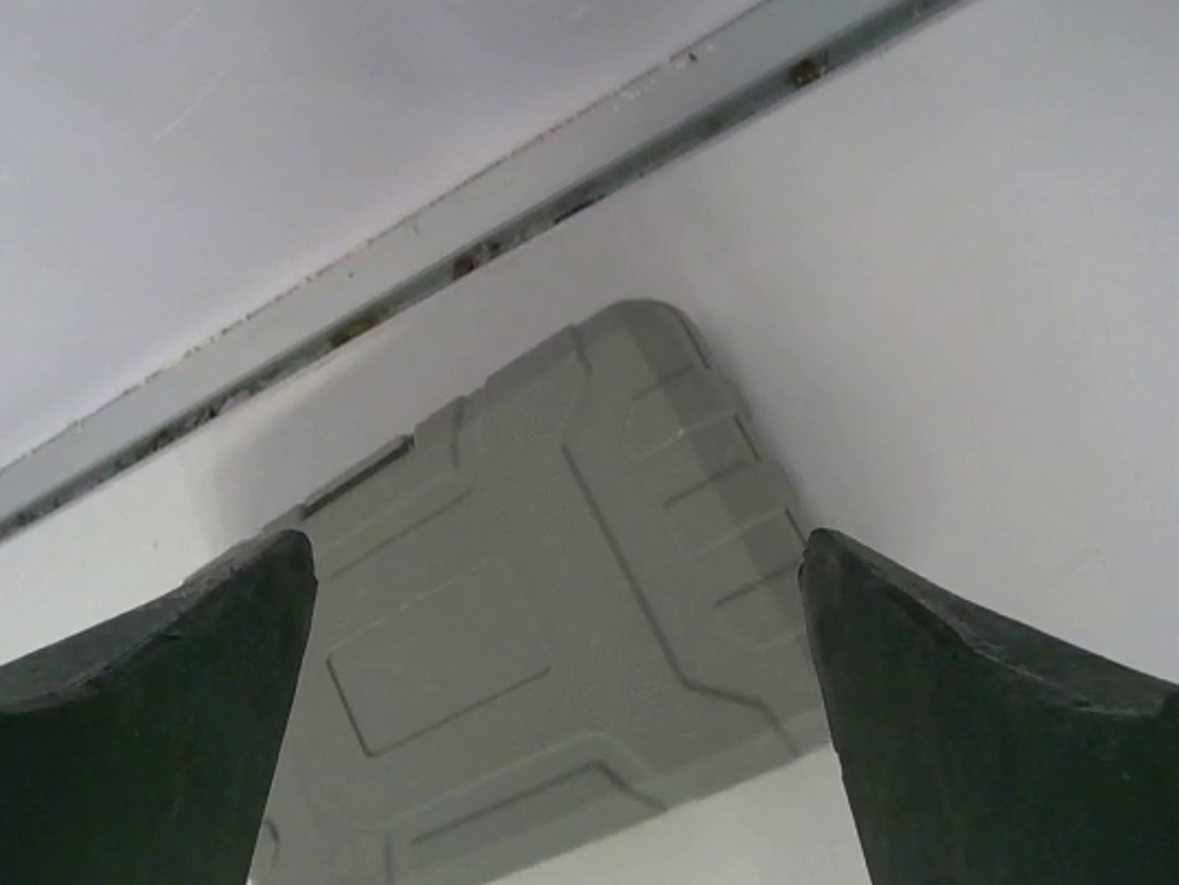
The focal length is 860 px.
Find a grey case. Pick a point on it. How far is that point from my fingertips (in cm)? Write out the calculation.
Where the fingertips would meet: pixel (554, 547), depth ≈ 14.9 cm
Grey case: pixel (555, 653), depth ≈ 21.1 cm
Ahead = object depth − fingertip depth = 21.1 − 14.9 = 6.2 cm
Right of the fingertips ≈ -0.1 cm
Down from the fingertips ≈ 3.3 cm
Straight-line distance = √(ahead² + right² + down²) = √(6.2² + (-0.1)² + 3.3²) = 7.0 cm
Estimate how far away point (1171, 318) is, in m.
0.208
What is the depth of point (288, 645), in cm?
13.4
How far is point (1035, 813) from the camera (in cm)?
7.7
